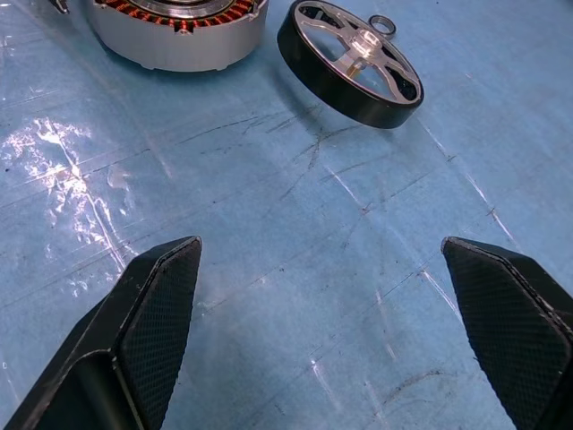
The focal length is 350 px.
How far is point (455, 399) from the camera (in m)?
0.137
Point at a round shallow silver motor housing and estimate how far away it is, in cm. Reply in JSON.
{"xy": [182, 40], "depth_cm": 15.5}
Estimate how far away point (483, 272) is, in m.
0.085
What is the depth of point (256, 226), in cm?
15.0
